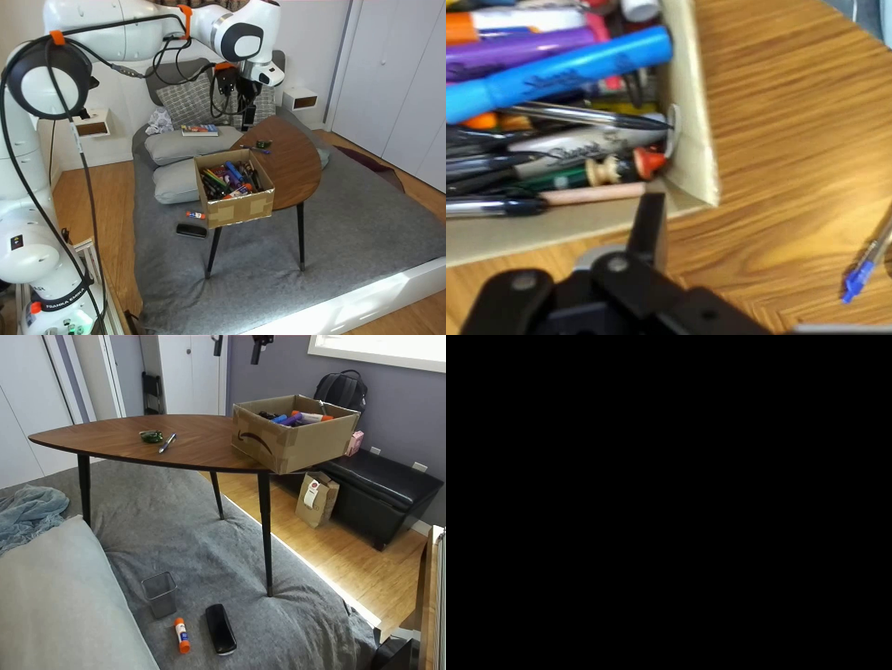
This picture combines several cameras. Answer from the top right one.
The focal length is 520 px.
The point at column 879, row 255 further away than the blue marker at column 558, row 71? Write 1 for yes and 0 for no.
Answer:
1
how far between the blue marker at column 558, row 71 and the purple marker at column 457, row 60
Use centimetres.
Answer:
Approximately 4.6 cm.
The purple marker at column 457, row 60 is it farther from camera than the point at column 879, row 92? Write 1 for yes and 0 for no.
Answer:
0
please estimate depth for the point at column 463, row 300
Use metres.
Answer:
It's about 0.367 m away.
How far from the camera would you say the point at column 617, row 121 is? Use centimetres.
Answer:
The point at column 617, row 121 sits about 28.1 cm away.
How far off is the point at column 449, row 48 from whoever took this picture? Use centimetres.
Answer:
It's roughly 25.8 cm from the lens.
